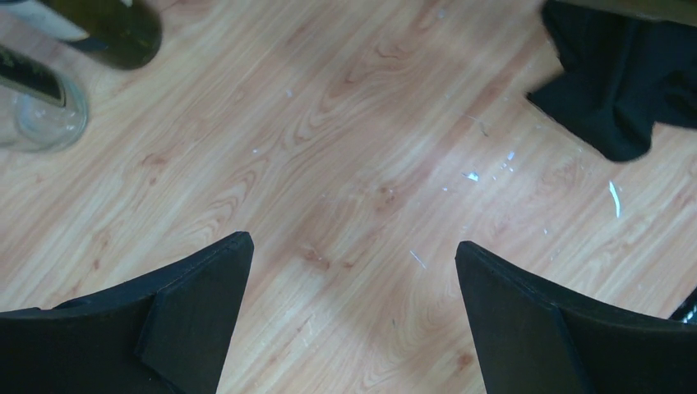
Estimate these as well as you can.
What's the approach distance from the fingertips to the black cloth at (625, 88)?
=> 0.183 m or so.
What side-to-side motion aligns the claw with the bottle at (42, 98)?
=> Best guess: 0.256 m to the left.
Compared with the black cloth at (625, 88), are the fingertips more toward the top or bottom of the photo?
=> The fingertips are nearer the bottom of the photo than the black cloth at (625, 88).
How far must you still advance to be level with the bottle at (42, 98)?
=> 0.160 m.
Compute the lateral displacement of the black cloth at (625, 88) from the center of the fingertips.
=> 0.224 m to the right, roughly.
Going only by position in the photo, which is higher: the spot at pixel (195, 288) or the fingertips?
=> In the photo, the fingertips appear higher than the spot at pixel (195, 288).
